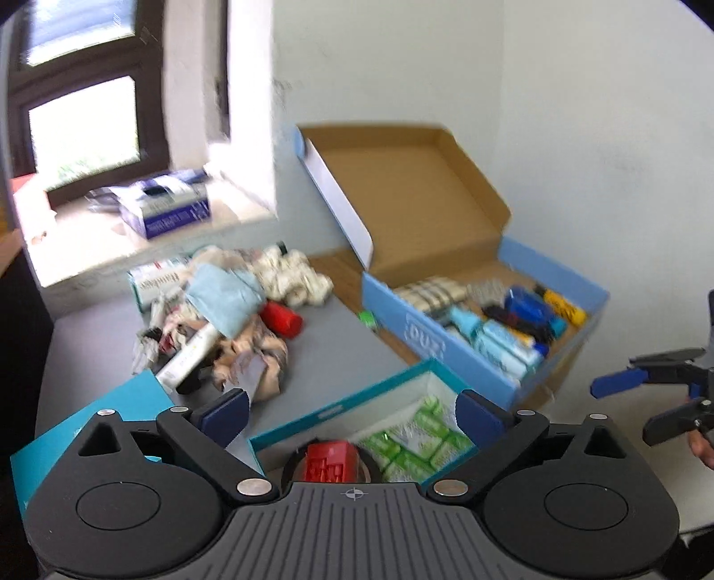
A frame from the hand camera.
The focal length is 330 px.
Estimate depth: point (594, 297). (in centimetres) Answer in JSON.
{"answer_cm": 44.7}
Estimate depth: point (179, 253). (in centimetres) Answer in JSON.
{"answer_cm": 47.0}
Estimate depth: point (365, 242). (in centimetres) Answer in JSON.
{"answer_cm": 41.1}
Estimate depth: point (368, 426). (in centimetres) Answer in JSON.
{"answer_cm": 25.8}
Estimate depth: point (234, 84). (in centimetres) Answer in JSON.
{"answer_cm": 56.0}
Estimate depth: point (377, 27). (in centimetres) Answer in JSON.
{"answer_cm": 43.1}
